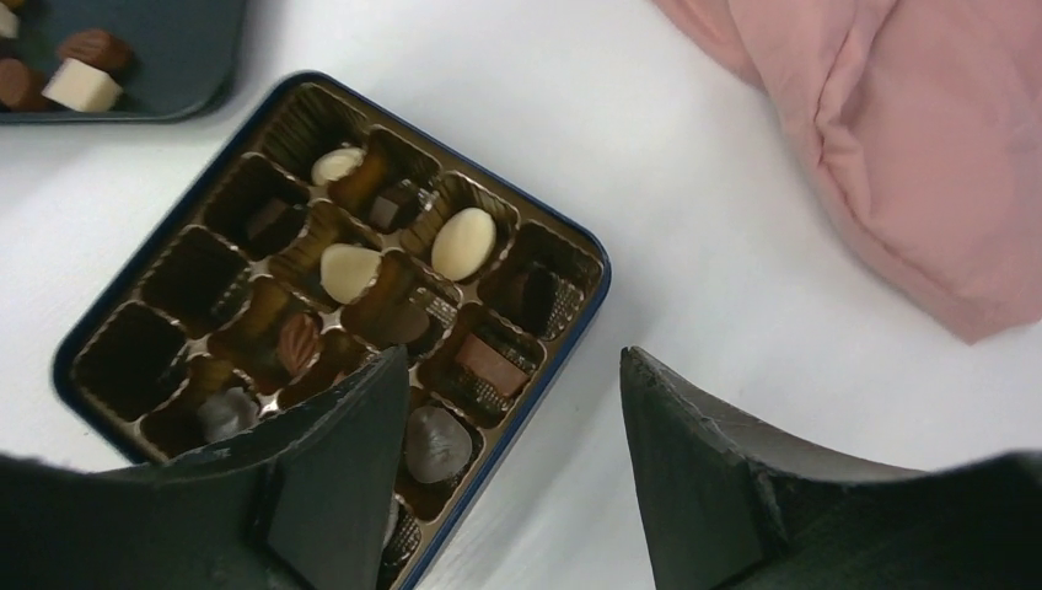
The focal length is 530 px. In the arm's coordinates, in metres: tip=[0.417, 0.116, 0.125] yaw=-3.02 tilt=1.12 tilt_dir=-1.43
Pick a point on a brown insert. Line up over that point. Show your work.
Brown insert: at (124, 368)
Going straight down, the gripper lands at: (524, 382)
Gap right in the picture ≈ -0.180 m
Gap up in the picture ≈ 0.007 m
Picture right, in the arm's axes = (cos(yaw), sin(yaw)) = (cos(-3.02), sin(-3.02)) = (-0.993, -0.121)
Picture up, in the arm's axes = (-sin(yaw), cos(yaw)) = (0.121, -0.993)
Move = gap right × picture right + gap up × picture up = -0.180 × (-0.993, -0.121) + 0.007 × (0.121, -0.993) = (0.180, 0.015) m
Goal = tip + move = (0.417, 0.116) + (0.180, 0.015) = (0.597, 0.131) m
Length of the move = √(0.180² + 0.015²) = 0.181 m
Lined up before moving (within 0.02 m)? 0.181 ≥ 0.02, so no
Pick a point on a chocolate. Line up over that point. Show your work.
Chocolate: at (92, 46)
Going straight down, the gripper lands at: (524, 382)
Gap right in the picture ≈ -0.256 m
Gap up in the picture ≈ 0.200 m
Picture right, in the arm's axes = (cos(yaw), sin(yaw)) = (cos(-3.02), sin(-3.02)) = (-0.993, -0.121)
Picture up, in the arm's axes = (-sin(yaw), cos(yaw)) = (0.121, -0.993)
Move = gap right × picture right + gap up × picture up = -0.256 × (-0.993, -0.121) + 0.200 × (0.121, -0.993) = (0.278, -0.168) m
Goal = tip + move = (0.417, 0.116) + (0.278, -0.168) = (0.695, -0.052) m
Length of the move = √(0.278² + (-0.168)²) = 0.325 m
Lined up before moving (within 0.02 m)? 0.325 ≥ 0.02, so no
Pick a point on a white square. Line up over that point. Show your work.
White square: at (81, 89)
Going straight down, the gripper lands at: (524, 382)
Gap right in the picture ≈ -0.253 m
Gap up in the picture ≈ 0.170 m
Picture right, in the arm's axes = (cos(yaw), sin(yaw)) = (cos(-3.02), sin(-3.02)) = (-0.993, -0.121)
Picture up, in the arm's axes = (-sin(yaw), cos(yaw)) = (0.121, -0.993)
Move = gap right × picture right + gap up × picture up = -0.253 × (-0.993, -0.121) + 0.170 × (0.121, -0.993) = (0.272, -0.138) m
Goal = tip + move = (0.417, 0.116) + (0.272, -0.138) = (0.689, -0.022) m
Length of the move = √(0.272² + (-0.138)²) = 0.305 m
Lined up before moving (within 0.02 m)? 0.305 ≥ 0.02, so no
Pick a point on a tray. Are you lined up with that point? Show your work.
Tray: at (154, 350)
Going straight down, the gripper lands at: (524, 382)
Gap right in the picture ≈ -0.172 m
Gap up in the picture ≈ 0.015 m
Picture right, in the arm's axes = (cos(yaw), sin(yaw)) = (cos(-3.02), sin(-3.02)) = (-0.993, -0.121)
Picture up, in the arm's axes = (-sin(yaw), cos(yaw)) = (0.121, -0.993)
Move = gap right × picture right + gap up × picture up = -0.172 × (-0.993, -0.121) + 0.015 × (0.121, -0.993) = (0.173, 0.006) m
Goal = tip + move = (0.417, 0.116) + (0.173, 0.006) = (0.590, 0.122) m
Length of the move = √(0.173² + 0.006²) = 0.173 m
Lined up (within 0.02 m)? 0.173 ≥ 0.02, so no
